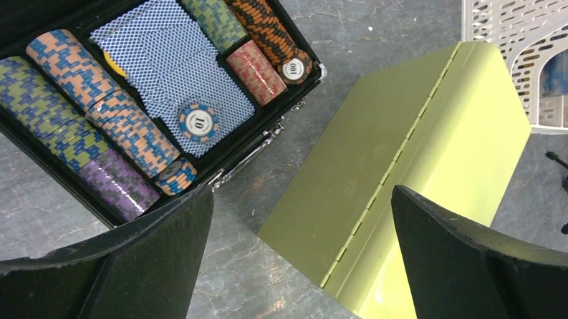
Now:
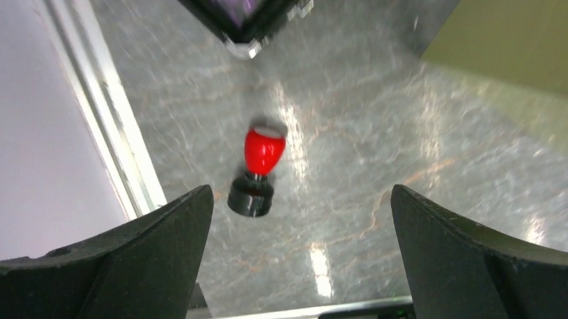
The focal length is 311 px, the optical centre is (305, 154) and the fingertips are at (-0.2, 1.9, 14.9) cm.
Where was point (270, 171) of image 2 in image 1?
out of view
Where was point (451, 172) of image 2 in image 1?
[281, 312]
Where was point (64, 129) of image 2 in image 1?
out of view
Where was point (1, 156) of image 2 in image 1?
out of view
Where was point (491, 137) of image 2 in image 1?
[305, 283]
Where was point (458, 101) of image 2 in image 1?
[282, 261]
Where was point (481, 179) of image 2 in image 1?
[302, 314]
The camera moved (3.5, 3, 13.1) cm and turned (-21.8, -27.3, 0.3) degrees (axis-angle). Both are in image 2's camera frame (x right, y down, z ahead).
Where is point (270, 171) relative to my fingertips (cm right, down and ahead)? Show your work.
Same point in image 1: out of view, so can't triangulate
Estimated depth ~ 30.4 cm
Right of the camera = (x - centre x) * depth / focal length = (270 - 305) * 30.4 / 311 = -3.4 cm
Down from the camera = (y - centre y) * depth / focal length = (171 - 154) * 30.4 / 311 = 1.7 cm
Offset = (right, down, depth) - fingertips = (-3.4, 1.7, 30.4) - (-0.2, 1.9, 14.9) = (-3.2, -0.2, 15.5) cm
If I closed now, would that point be between the fingertips? no
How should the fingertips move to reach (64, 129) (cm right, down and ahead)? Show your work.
Same point in image 1: out of view, so can't triangulate
Estimated depth ~ 27.4 cm
Right of the camera ~ -21.5 cm
Down from the camera ~ -2.2 cm
Offset = (right, down, depth) - fingertips = (-21.5, -2.2, 27.4) - (-0.2, 1.9, 14.9) = (-21.3, -4.1, 12.5) cm
If I closed now, would that point be between the fingertips? no
